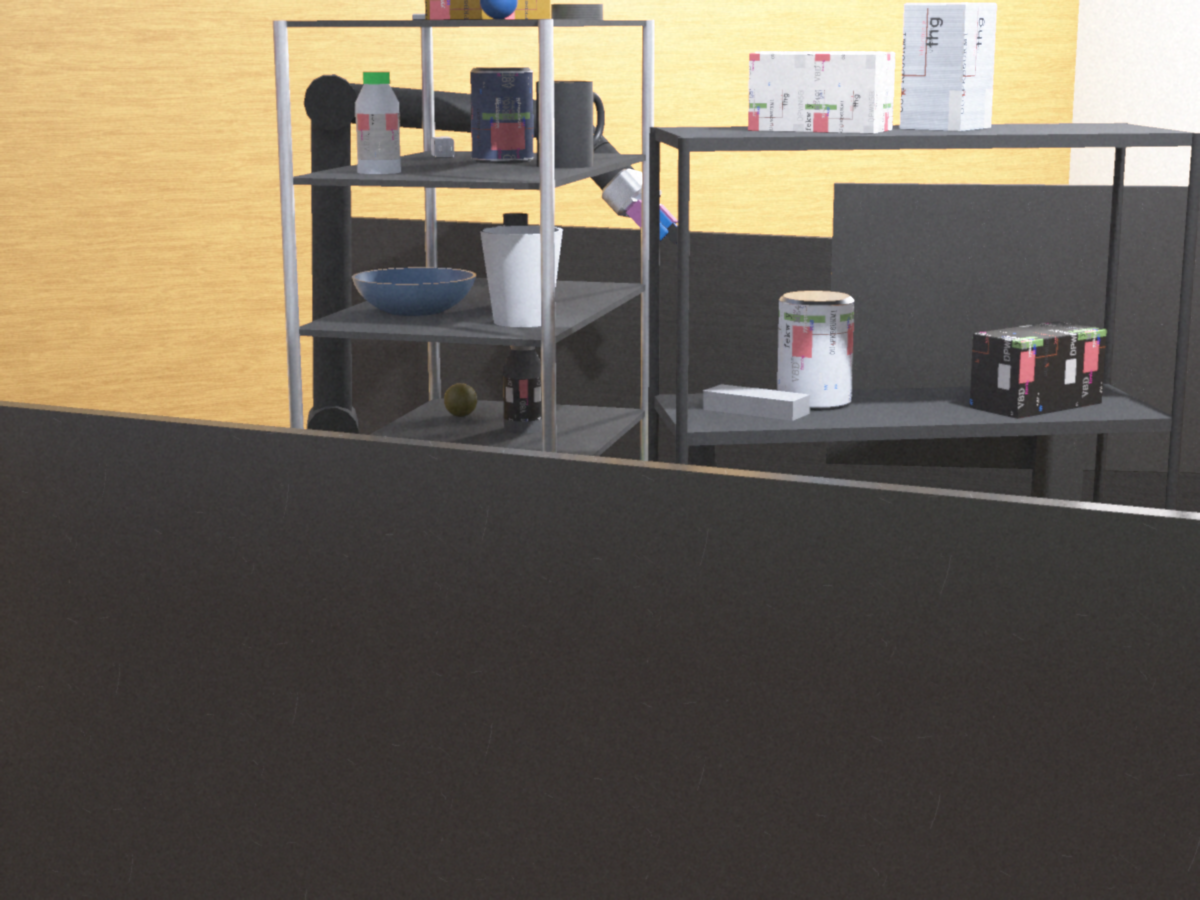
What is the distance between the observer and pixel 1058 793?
4.862ft

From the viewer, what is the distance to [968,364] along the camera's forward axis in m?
2.11

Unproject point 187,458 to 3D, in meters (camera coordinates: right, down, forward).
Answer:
(-0.400, 0.008, 1.744)

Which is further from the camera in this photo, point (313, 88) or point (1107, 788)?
point (313, 88)

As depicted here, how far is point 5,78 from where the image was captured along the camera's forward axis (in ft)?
13.86

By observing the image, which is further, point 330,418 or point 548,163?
point 330,418

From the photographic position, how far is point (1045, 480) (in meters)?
2.10

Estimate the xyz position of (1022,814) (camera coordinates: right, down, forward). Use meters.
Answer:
(0.352, 0.304, 1.498)

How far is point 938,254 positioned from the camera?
82.08 inches

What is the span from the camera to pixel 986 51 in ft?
5.68

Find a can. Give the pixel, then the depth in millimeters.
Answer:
[501,114], 2099 millimeters

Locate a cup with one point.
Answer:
(515, 273)

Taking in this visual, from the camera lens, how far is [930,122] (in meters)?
1.72

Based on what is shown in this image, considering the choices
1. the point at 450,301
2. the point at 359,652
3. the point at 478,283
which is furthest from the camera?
the point at 478,283

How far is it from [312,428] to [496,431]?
1.115 ft

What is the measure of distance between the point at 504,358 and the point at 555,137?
0.88m

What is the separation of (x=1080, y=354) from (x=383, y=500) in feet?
2.30

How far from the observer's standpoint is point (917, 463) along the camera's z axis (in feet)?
7.04

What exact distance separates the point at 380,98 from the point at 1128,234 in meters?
0.86
